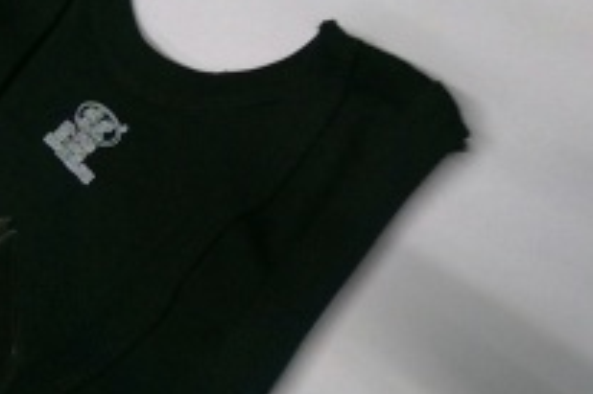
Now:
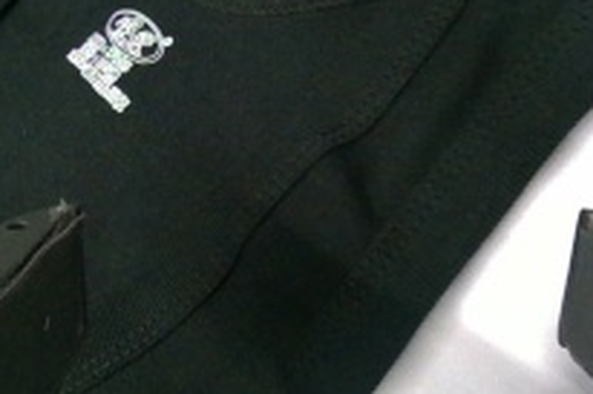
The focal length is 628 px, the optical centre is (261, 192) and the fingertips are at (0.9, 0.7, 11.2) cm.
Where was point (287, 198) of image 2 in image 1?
[210, 251]
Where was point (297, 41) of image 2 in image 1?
[219, 131]
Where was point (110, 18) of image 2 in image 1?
[78, 109]
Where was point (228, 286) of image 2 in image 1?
[167, 316]
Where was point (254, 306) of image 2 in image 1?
[186, 331]
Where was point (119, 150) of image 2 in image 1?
[86, 214]
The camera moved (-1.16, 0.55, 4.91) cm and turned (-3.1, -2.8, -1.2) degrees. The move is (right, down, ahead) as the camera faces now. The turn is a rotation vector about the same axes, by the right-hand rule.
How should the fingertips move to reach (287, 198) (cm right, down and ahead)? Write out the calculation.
Same point in image 1: (210, 251)
Lens distortion: small
With the camera's turn undone = (210, 251) rotated by (3.1, 2.8, 1.2) degrees = (240, 216)
Shift in x = 240 - 287 = -47 px
Pixels from centre = 240 - 261 = -21 px
Depth = (focal length * move right - pixels from centre * move ahead) / shift = (628 * (-1.16) - (-21) * 4.91) / (-47) = (-728.48 - (-103.11)) / (-47) = -625.37 / (-47) = 13.3 cm
Right of the camera = (x - centre x) * depth / focal length = (287 - 261) * 13.3 / 628 = 0.6 cm
Down from the camera = (y - centre y) * depth / focal length = (198 - 192) * 13.3 / 628 = 0.1 cm
From the fingertips = (right, down, depth) - fingertips = (0.6, 0.1, 13.3) - (0.9, 0.7, 11.2) = (-0.3, -0.6, 2.1) cm
Between the fingers? no
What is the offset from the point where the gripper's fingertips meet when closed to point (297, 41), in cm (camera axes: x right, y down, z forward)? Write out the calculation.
Same point in image 1: (219, 131)
Lens distortion: small
With the camera's turn undone = (219, 131) rotated by (3.1, 2.8, 1.2) degrees = (251, 96)
Shift in y = 96 - 41 = 55 px
Pixels from centre = 96 - 192 = -96 px
Depth = (focal length * move down - pixels from centre * move ahead) / shift = (628 * 0.55 - (-96) * 4.91) / 55 = (345.4 - (-471.36)) / 55 = 816.76 / 55 = 14.9 cm
Right of the camera = (x - centre x) * depth / focal length = (297 - 261) * 14.9 / 628 = 0.9 cm
Down from the camera = (y - centre y) * depth / focal length = (41 - 192) * 14.9 / 628 = -3.6 cm
From the fingertips = (right, down, depth) - fingertips = (0.9, -3.6, 14.9) - (0.9, 0.7, 11.2) = (0.0, -4.3, 3.7) cm
Between the fingers? no
